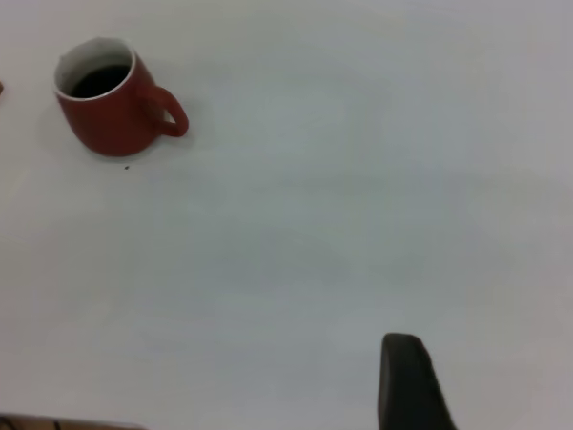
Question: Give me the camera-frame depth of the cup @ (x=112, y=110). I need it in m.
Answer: 0.533 metres.

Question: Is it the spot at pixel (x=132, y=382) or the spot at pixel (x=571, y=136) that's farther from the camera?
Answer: The spot at pixel (x=571, y=136).

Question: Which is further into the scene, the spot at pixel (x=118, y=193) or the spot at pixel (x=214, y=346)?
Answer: The spot at pixel (x=118, y=193).

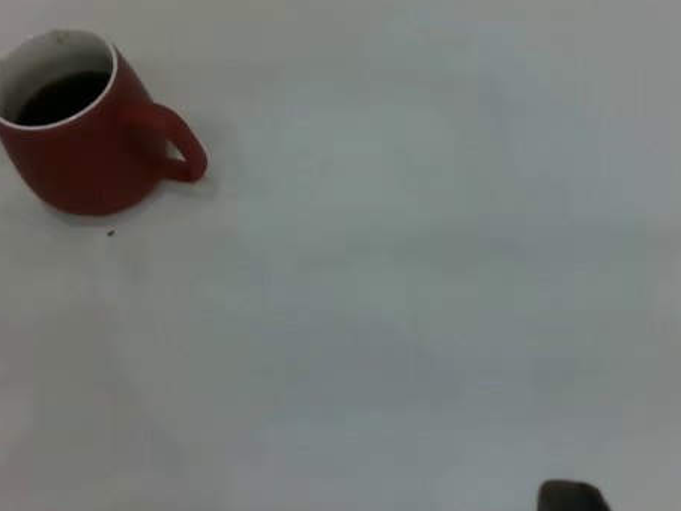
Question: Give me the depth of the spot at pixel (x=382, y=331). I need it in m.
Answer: 0.531 metres.

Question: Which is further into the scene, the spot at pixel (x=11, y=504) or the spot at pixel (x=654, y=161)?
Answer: The spot at pixel (x=654, y=161).

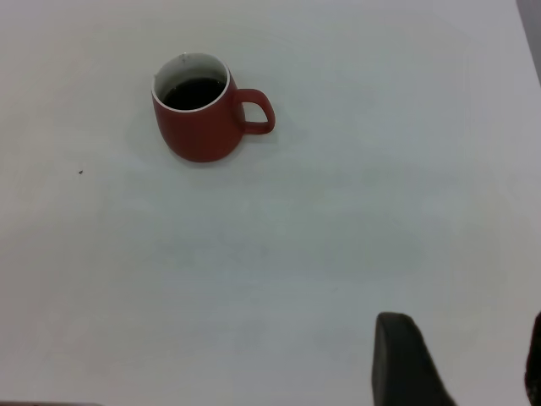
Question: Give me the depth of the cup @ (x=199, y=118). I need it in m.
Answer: 0.509 metres.

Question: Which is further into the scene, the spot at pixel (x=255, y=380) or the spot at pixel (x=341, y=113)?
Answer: The spot at pixel (x=341, y=113).

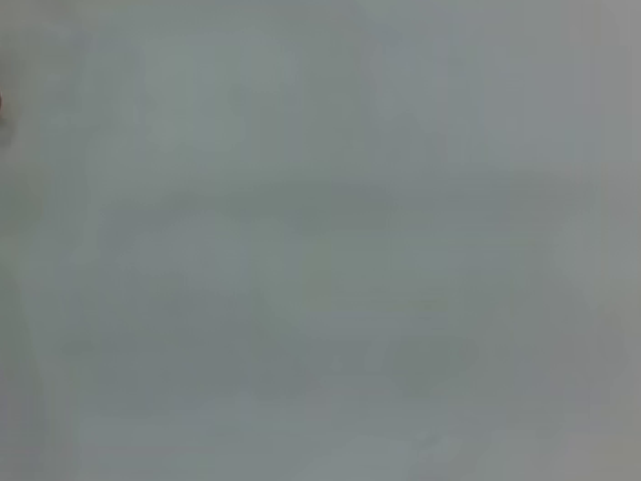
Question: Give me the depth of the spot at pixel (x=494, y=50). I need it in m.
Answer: 0.612 metres.

